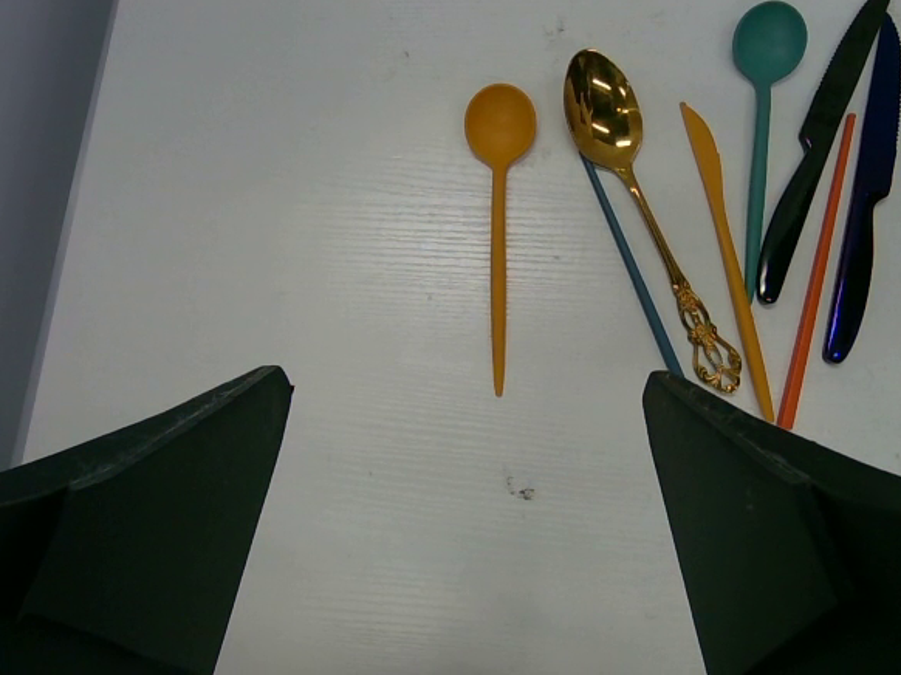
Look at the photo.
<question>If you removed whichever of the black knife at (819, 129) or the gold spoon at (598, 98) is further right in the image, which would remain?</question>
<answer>The gold spoon</answer>
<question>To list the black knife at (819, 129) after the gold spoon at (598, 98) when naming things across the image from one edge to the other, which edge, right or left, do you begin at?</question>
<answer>Left</answer>
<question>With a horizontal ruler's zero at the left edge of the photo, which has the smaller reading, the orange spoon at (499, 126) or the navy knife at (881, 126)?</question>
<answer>The orange spoon</answer>
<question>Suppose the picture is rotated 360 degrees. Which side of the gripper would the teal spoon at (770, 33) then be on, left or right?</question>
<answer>Right</answer>
